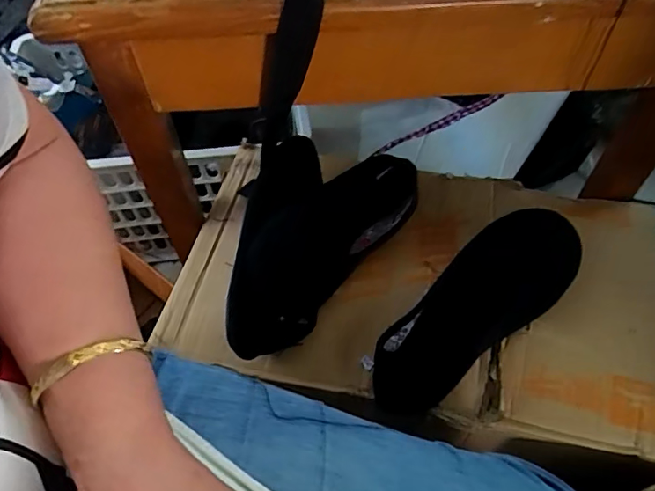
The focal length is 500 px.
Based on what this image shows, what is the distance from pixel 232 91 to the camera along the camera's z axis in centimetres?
45.2

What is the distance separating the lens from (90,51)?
422mm

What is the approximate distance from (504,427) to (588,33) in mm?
368

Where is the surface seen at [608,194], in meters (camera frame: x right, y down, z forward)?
(0.349, -0.063, 0.619)

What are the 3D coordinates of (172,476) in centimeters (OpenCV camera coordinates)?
(-7.1, 10.5, 22.8)

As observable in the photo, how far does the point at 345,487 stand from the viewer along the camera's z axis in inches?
12.23

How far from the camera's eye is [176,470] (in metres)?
0.23

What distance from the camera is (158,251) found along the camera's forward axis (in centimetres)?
90.9

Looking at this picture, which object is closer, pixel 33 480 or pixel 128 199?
pixel 33 480

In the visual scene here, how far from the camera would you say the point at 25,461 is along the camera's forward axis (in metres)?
0.24

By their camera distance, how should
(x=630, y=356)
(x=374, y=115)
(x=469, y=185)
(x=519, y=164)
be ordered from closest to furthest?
(x=630, y=356), (x=469, y=185), (x=519, y=164), (x=374, y=115)

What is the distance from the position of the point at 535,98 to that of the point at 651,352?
537 millimetres

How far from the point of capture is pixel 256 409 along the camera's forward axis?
0.35 meters

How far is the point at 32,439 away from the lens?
245 millimetres

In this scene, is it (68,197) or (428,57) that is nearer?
(68,197)

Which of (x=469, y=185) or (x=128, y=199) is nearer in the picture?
(x=128, y=199)

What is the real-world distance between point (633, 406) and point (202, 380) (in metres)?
0.41

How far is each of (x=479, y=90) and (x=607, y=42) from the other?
0.11 meters

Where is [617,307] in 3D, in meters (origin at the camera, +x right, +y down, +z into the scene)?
(0.308, 0.066, 0.530)

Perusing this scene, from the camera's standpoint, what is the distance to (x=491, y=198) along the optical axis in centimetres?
61.6

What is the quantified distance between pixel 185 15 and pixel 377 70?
0.16 metres

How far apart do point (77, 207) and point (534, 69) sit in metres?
0.40

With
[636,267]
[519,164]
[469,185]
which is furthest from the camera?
[519,164]
